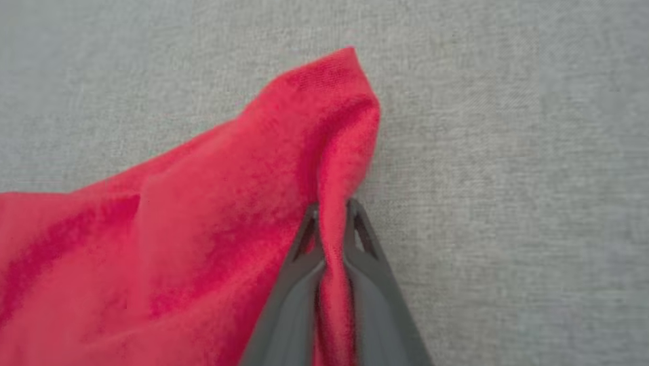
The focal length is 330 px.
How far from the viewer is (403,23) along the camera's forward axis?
14.5 cm

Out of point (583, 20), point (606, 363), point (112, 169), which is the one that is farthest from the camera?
point (112, 169)

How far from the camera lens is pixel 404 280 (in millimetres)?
110

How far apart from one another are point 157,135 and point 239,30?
67mm

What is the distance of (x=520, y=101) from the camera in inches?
4.75

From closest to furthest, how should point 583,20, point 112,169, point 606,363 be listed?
point 606,363, point 583,20, point 112,169

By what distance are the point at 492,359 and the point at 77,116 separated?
0.221 m

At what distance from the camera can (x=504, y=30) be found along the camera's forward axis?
13.2 centimetres

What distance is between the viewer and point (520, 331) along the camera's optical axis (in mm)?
99

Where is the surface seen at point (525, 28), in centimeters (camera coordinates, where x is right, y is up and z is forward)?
(7.9, 6.1, 13.0)

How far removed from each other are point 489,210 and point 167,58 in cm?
16.9

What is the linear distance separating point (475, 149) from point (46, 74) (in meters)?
0.248

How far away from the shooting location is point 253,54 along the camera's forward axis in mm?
159

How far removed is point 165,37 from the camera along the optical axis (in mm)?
181

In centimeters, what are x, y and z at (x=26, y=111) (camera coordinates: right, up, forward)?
(-18.0, 4.3, 19.4)

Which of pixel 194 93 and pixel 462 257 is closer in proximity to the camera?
pixel 462 257

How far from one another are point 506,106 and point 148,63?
17.5 centimetres

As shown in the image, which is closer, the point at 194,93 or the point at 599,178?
the point at 599,178

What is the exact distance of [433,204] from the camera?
4.56 inches

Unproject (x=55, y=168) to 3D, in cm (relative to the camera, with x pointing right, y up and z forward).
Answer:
(-14.0, 0.7, 17.0)

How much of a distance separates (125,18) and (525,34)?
216 mm

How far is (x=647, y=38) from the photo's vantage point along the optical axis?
0.385 ft
